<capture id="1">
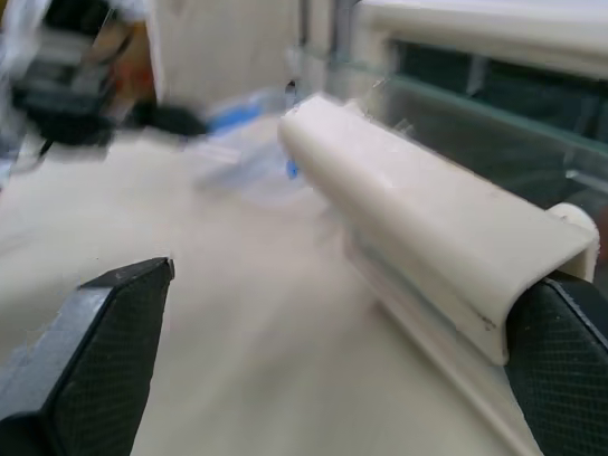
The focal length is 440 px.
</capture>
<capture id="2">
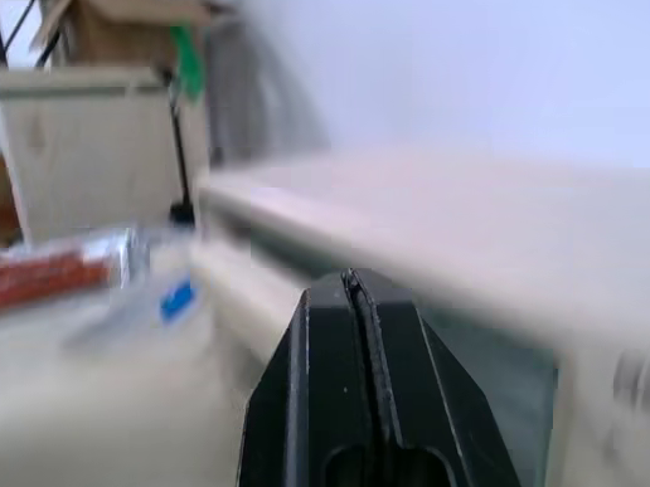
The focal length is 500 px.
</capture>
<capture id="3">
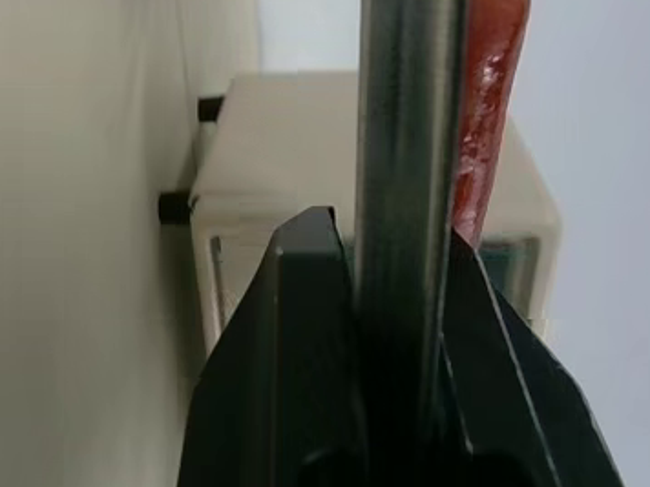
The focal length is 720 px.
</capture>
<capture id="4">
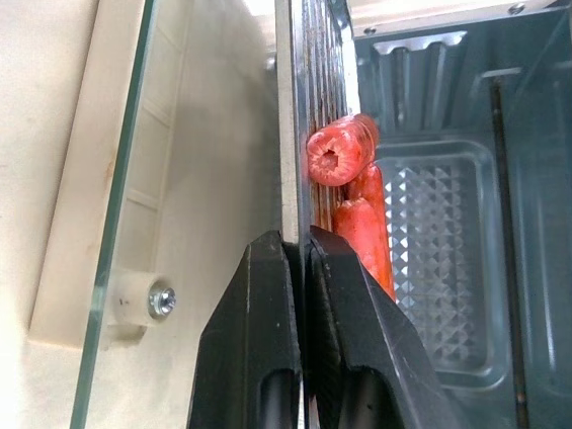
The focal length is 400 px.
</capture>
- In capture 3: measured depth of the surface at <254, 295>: 3in
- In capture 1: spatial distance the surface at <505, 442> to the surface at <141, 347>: 9in
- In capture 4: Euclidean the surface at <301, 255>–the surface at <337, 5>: 6in
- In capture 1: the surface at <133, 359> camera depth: 3in
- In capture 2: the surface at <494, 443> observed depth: 2in
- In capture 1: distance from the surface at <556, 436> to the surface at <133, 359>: 3in
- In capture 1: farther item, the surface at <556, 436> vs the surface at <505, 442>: The surface at <505, 442>
